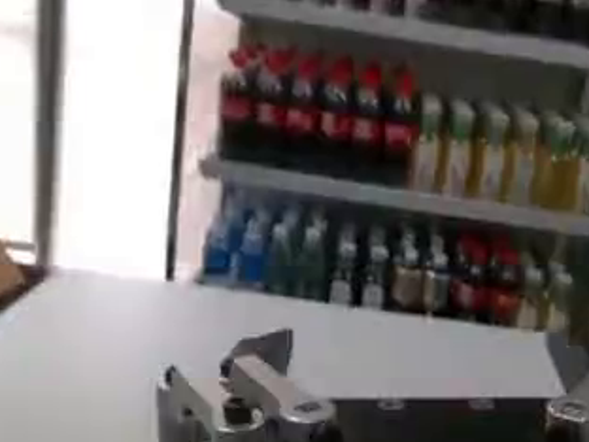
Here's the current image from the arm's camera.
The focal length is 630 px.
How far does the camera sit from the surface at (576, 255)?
Approximately 139 cm
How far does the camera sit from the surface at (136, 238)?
Approximately 219 cm
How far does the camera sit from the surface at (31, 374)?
Approximately 49 cm
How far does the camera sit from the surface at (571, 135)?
Approximately 128 cm
